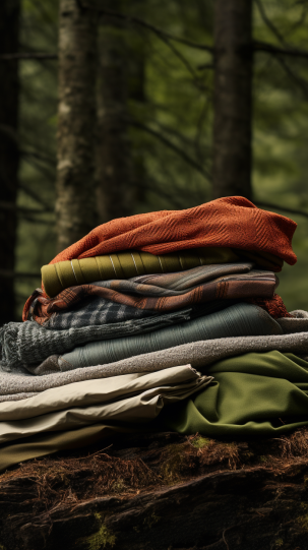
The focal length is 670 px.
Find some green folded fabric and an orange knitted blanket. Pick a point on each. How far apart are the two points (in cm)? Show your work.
Green folded fabric: at (174, 335), depth ≈ 105.8 cm
Orange knitted blanket: at (189, 233), depth ≈ 109.0 cm
Gap in the image plane ≈ 16.6 cm
Depth gap = 109.0 − 105.8 = 3.2 cm
Straight-line distance = √(gap in the image plane² + depth gap²) = √(16.6² + 3.2²) = 16.9 cm
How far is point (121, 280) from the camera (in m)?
1.10
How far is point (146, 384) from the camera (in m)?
0.98
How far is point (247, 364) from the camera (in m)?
1.03
